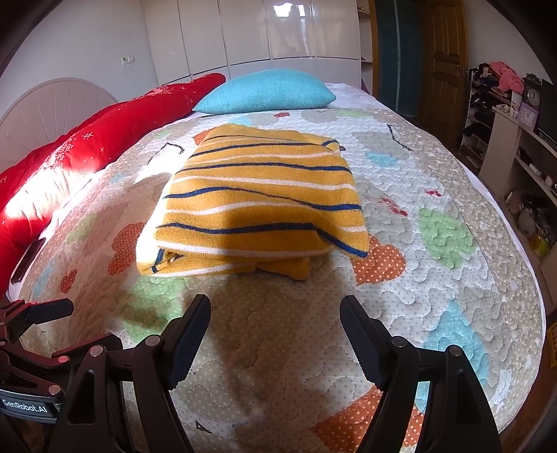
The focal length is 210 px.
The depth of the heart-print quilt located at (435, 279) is 15.3 cm.
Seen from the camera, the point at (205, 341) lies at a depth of 14.7 cm.
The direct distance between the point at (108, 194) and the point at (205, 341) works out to 41.7 cm.
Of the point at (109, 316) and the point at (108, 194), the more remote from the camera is the point at (108, 194).
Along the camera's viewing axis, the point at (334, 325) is 14.5 cm out.
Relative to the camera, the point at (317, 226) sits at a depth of 15.9 cm.
